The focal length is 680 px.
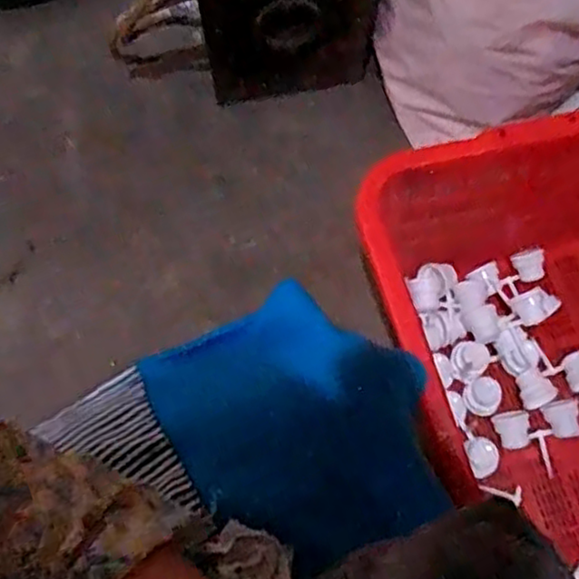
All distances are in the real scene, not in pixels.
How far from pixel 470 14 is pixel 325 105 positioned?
0.952 feet

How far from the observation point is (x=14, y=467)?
1.106ft

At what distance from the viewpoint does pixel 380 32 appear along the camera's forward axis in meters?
0.96

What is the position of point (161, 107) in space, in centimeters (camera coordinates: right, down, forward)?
(-20.0, -28.9, 105.0)

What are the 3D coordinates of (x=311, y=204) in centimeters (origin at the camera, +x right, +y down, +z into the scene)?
(3.4, -13.1, 101.5)

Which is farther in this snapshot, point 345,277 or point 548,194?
point 345,277

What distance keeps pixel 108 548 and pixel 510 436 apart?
26.69 inches

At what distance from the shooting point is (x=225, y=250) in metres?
1.02

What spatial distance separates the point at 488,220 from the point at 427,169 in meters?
0.19

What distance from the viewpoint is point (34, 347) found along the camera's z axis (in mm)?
966

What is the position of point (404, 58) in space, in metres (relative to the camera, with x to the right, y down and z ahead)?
(0.169, -0.341, 0.955)

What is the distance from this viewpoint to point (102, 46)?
1045 millimetres

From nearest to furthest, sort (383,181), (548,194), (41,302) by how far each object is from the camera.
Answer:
(383,181)
(548,194)
(41,302)

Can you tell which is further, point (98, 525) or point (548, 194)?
point (548, 194)

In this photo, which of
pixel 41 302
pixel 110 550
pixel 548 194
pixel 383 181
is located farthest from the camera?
pixel 41 302

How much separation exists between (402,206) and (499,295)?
22.2 cm

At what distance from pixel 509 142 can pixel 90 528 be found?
0.59 meters

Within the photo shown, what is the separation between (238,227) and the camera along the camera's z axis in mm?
1025

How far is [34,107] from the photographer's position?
3.429 ft

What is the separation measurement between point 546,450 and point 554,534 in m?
0.10

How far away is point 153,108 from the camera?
1.05m

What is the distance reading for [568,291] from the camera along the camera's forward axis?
3.146ft

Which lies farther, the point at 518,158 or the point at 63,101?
the point at 63,101
